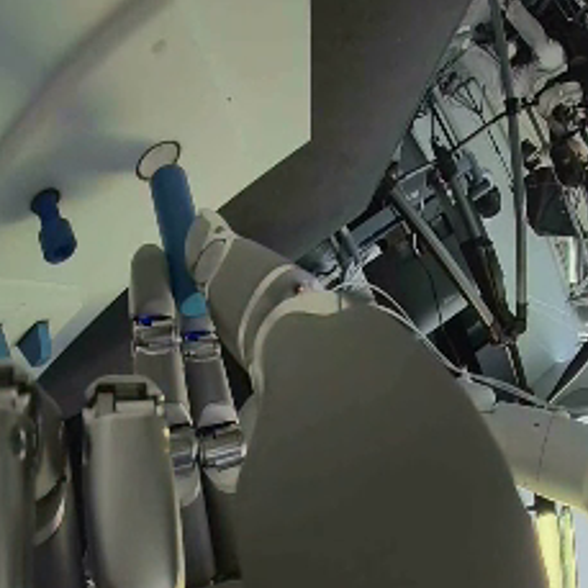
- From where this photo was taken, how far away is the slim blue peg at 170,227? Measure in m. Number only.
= 0.143
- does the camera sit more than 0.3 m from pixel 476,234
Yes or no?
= Yes.
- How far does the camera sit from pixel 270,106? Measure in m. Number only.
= 0.185
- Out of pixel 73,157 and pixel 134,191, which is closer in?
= pixel 73,157
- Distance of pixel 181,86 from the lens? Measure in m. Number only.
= 0.126
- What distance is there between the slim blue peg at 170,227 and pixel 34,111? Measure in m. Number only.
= 0.068
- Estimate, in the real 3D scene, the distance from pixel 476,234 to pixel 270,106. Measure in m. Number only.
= 0.626
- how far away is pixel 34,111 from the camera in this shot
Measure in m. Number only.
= 0.085
